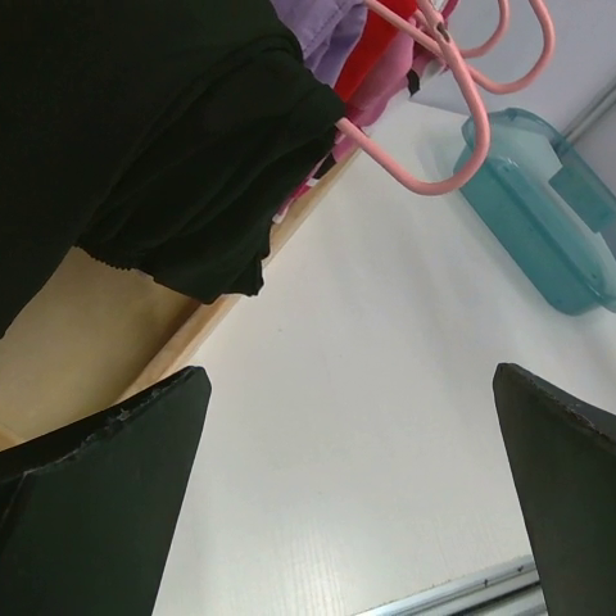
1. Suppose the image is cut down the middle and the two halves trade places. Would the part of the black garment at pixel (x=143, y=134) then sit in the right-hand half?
yes
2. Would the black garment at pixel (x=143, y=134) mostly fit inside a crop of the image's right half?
no
